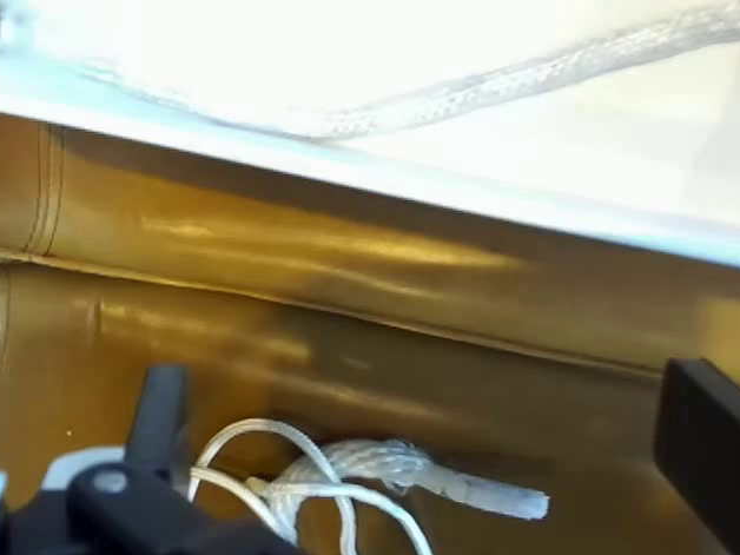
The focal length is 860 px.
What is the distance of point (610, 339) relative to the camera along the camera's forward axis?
414 millimetres

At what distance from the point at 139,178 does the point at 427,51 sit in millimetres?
148

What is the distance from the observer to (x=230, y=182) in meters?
0.42

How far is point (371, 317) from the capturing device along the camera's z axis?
424 millimetres

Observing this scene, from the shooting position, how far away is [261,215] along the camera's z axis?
0.42 m

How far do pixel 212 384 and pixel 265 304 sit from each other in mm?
51

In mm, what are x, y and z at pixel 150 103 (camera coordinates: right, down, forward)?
(-100, -80, 388)

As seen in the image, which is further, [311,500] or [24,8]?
[311,500]

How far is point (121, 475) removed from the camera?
11.2 centimetres

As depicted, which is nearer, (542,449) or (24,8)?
(24,8)

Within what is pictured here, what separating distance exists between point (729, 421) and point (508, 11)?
0.955 ft

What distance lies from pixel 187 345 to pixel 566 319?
7.27 inches

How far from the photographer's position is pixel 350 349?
0.43 m

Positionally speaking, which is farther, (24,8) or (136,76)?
(136,76)

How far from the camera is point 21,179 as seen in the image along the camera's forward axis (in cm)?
38.1

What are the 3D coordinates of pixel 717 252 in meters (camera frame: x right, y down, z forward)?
(0.096, -0.007, 0.254)

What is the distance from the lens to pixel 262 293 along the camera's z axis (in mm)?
425
